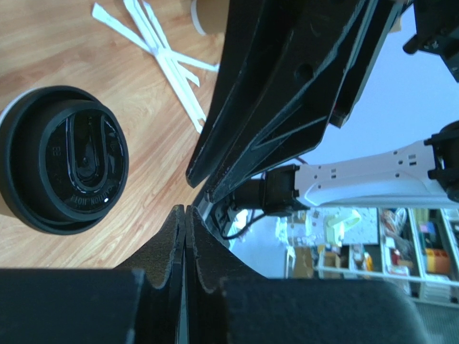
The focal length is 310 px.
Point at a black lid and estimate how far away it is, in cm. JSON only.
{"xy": [60, 154], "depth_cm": 16.7}
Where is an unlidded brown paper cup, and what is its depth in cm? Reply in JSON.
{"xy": [208, 23], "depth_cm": 52.8}
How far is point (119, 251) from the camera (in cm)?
35.7
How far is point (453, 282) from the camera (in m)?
3.540
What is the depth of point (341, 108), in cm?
18.4
